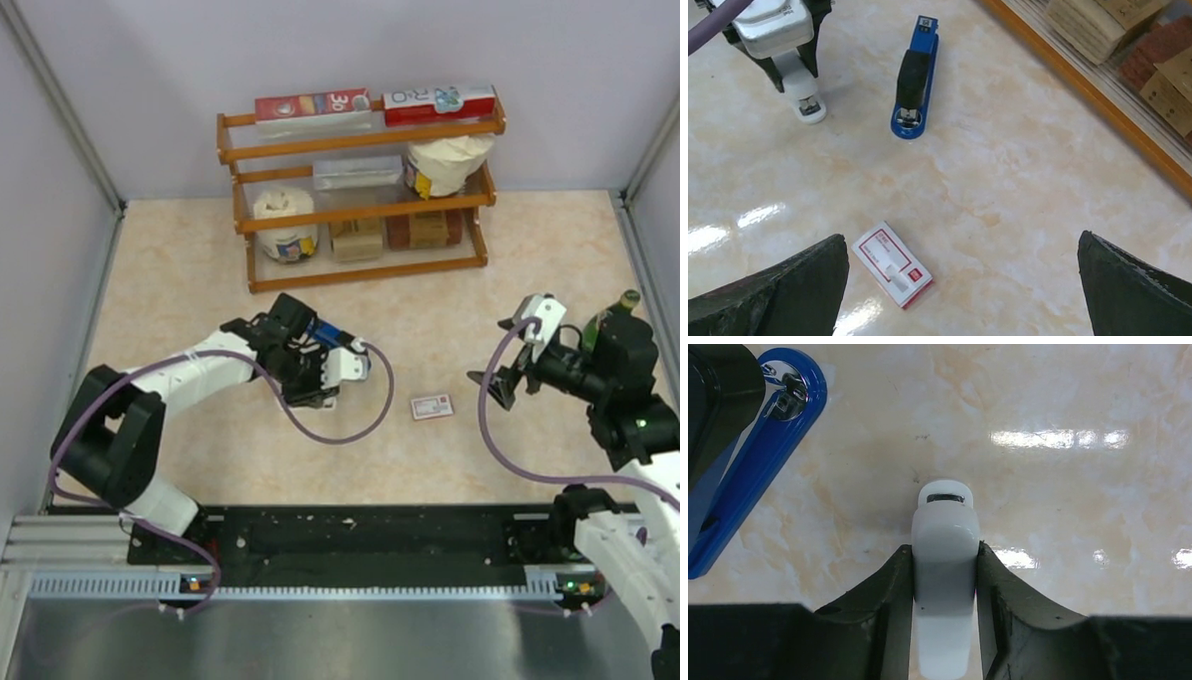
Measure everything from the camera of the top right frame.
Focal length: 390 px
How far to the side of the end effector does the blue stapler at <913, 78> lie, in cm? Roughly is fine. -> Best guess: 5 centimetres left.
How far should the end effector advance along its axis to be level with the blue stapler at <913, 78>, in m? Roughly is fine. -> About 0.24 metres, forward only.
